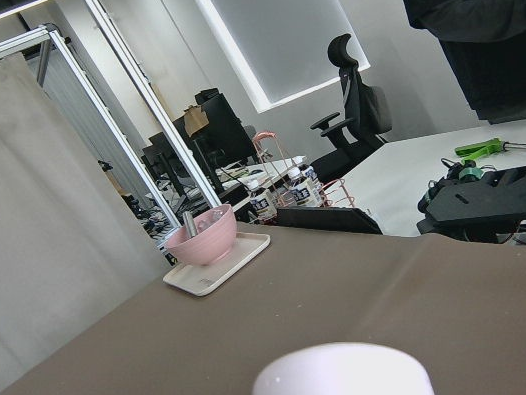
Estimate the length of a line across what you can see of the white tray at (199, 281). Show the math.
Real size ≈ 25.7 cm
Opposite edges: (177, 287), (269, 238)
Size in the image = √((269 - 177)² + (287 - 238)²) = 104 px
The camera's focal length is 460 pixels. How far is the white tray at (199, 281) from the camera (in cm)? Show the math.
Depth = focal length × real size / size in the image = 460 × 25.7 / 104 = 113.7 cm
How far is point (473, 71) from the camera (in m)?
1.34
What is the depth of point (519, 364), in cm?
44.7
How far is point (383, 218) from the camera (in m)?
1.16
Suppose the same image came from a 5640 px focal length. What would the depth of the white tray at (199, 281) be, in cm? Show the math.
Depth = focal length × real size / size in the image = 5640 × 25.7 / 104 = 1393.7 cm
